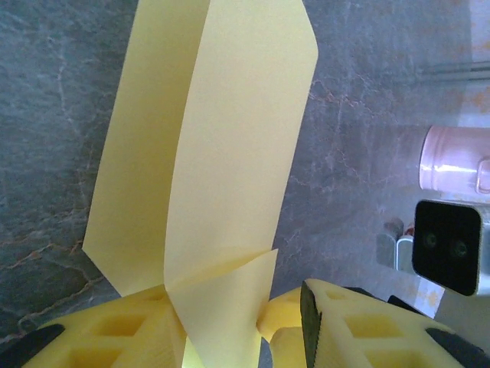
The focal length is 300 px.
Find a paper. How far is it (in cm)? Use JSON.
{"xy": [218, 70], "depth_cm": 9.7}
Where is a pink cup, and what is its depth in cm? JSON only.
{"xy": [455, 160], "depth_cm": 37.4}
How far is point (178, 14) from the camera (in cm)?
9.0
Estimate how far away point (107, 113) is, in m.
0.090
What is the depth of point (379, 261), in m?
0.334
